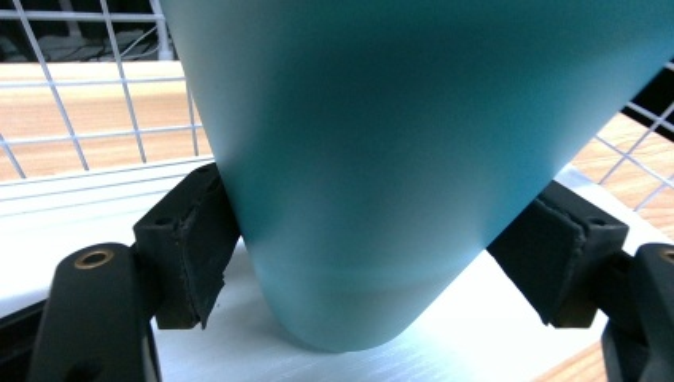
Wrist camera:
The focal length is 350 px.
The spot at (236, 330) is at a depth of 12.7 cm.
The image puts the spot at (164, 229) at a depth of 6.8 cm.
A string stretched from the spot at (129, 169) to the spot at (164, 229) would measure 12.7 cm.
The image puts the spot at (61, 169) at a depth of 18.6 cm.
